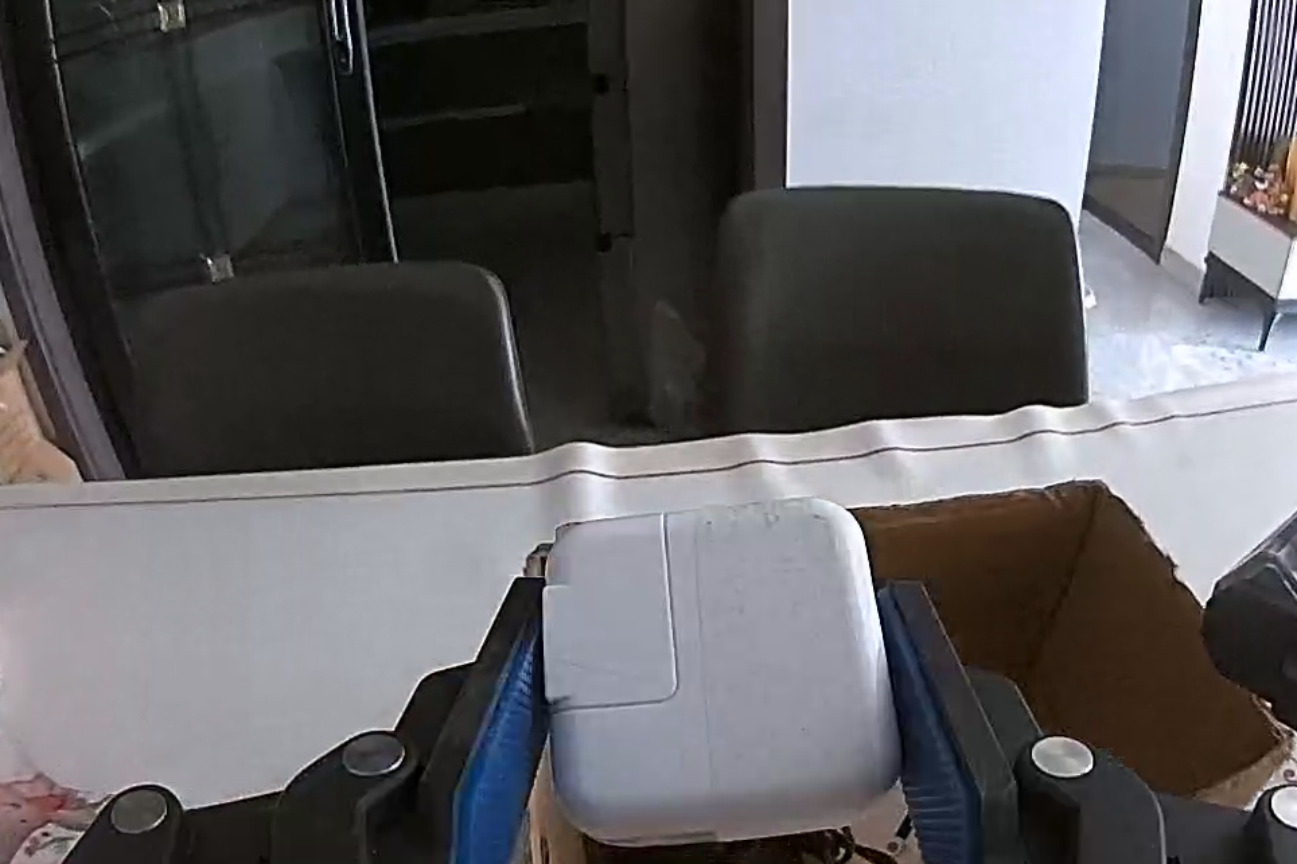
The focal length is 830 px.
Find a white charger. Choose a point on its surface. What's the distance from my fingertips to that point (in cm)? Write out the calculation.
Where the fingertips would meet: pixel (714, 608), depth: about 13.1 cm
White charger: pixel (713, 646), depth: about 10.0 cm
Ahead = object depth - fingertip depth = 10.0 - 13.1 = -3.1 cm
Right of the fingertips: about 0.0 cm
Down from the fingertips: about -0.3 cm
Straight-line distance = sqrt(ahead^2 + right^2 + down^2) = sqrt((-3.1)^2 + 0.0^2 + (-0.3)^2) = 3.1 cm
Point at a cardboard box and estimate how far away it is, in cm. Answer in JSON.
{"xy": [1050, 586], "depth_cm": 35.0}
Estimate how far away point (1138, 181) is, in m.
3.447
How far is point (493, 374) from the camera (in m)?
0.632
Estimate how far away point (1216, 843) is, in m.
0.063
